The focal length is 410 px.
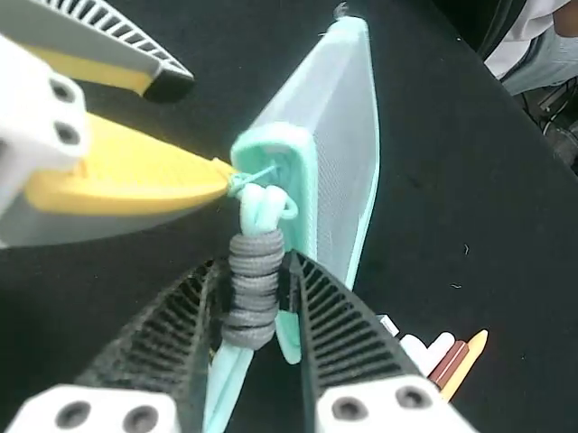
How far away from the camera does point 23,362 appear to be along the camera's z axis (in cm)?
24.4

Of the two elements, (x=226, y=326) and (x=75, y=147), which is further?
(x=226, y=326)

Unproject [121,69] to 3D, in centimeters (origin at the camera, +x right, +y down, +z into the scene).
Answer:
(-5.0, -4.4, 12.8)

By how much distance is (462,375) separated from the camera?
1.056ft

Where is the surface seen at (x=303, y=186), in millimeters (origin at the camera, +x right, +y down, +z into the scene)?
(7, -8, 142)

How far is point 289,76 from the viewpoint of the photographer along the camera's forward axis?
1.201ft

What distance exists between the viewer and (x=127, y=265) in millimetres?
276

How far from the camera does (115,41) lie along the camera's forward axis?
119 mm

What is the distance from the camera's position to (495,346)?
0.339 metres

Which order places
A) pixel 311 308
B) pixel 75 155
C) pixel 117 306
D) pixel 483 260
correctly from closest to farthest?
pixel 75 155
pixel 311 308
pixel 117 306
pixel 483 260

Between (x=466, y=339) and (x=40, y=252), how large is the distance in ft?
1.053

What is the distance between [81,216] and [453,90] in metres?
0.419

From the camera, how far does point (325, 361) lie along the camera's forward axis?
0.085 m

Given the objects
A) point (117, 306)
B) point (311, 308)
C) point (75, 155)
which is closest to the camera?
point (75, 155)

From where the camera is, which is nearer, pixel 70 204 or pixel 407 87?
pixel 70 204

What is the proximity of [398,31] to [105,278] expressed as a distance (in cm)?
36.5

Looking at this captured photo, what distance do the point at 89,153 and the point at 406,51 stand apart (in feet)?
1.324

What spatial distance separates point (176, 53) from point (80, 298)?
0.205 metres

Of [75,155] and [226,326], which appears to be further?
[226,326]

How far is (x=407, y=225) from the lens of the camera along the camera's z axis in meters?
0.352

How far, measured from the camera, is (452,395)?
1.037 ft

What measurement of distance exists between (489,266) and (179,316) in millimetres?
335

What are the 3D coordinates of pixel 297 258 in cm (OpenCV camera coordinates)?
(0.4, 1.4, 12.4)
